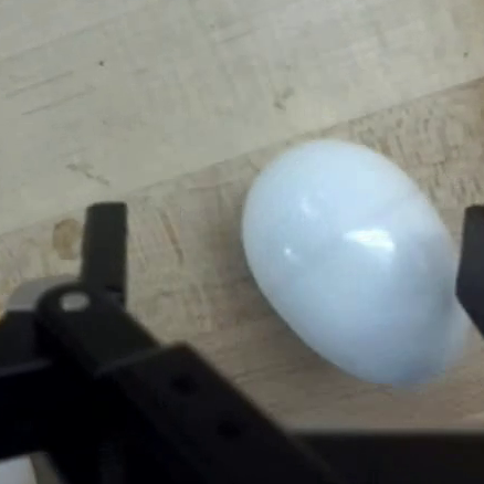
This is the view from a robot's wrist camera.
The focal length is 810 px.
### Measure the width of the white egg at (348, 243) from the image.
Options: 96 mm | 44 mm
44 mm

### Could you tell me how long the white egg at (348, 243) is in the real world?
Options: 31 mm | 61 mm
61 mm

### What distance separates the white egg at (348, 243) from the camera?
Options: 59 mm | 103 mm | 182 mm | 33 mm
182 mm

